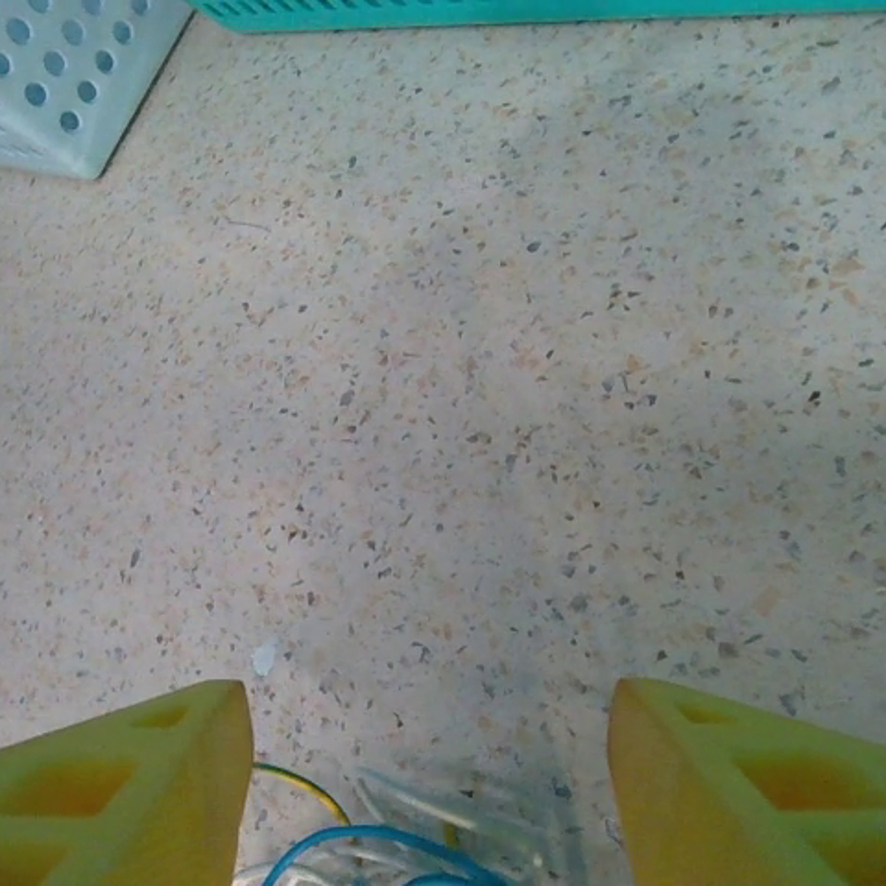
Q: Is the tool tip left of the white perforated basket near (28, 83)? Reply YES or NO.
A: NO
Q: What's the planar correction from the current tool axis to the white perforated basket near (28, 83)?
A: left 15.2 centimeters and up 7.7 centimeters
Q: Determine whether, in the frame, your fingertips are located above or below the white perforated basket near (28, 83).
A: below
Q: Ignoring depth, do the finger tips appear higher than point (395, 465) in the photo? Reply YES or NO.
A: NO
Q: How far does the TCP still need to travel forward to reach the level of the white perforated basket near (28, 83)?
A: 24.0 centimeters
